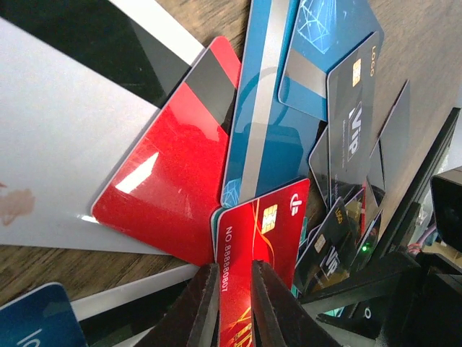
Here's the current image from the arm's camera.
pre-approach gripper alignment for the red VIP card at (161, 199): Left: 1.9 cm, then up: 3.6 cm
